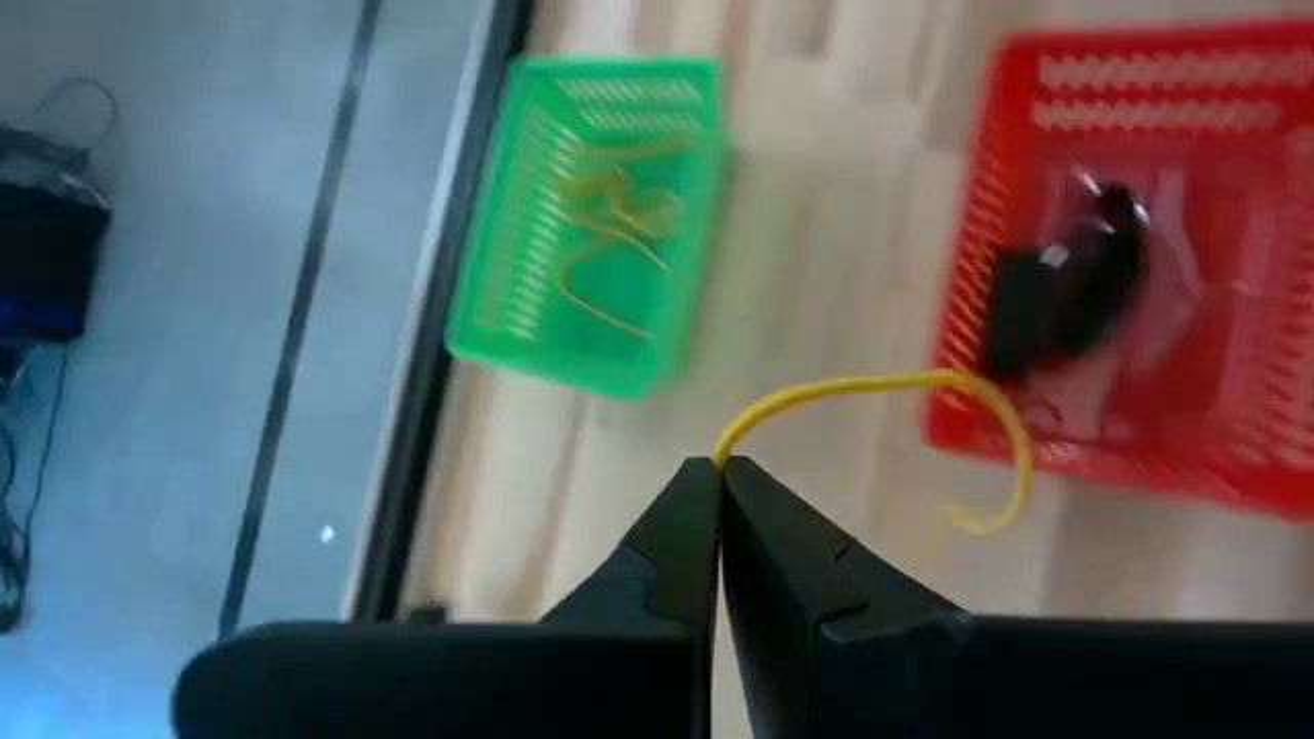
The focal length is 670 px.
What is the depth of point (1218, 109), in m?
0.239
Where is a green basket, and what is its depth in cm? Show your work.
Pixel: (582, 276)
Edge pixels: (481, 186), (707, 239)
Span in the image = √((707 − 481)² + (239 − 186)²) = 232 px
Physical span ≈ 11.6 cm
Depth = focal length × physical span / span in the image = 670 × 11.6 / 232 = 33.5 cm
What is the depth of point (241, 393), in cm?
187.4
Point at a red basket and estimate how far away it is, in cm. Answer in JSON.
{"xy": [1165, 109], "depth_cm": 24.5}
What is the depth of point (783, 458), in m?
0.310
